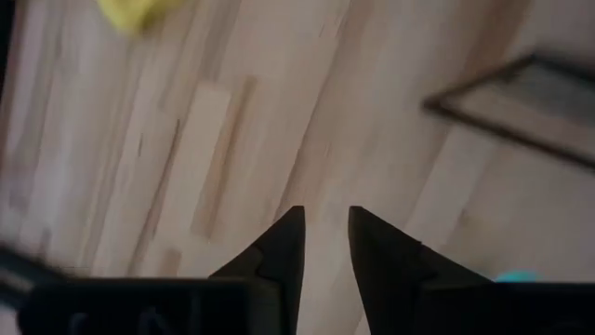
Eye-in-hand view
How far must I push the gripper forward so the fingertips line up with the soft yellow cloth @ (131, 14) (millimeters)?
About 240 millimeters
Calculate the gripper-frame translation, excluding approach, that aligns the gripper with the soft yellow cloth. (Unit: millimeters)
181 millimeters to the left, 101 millimeters up
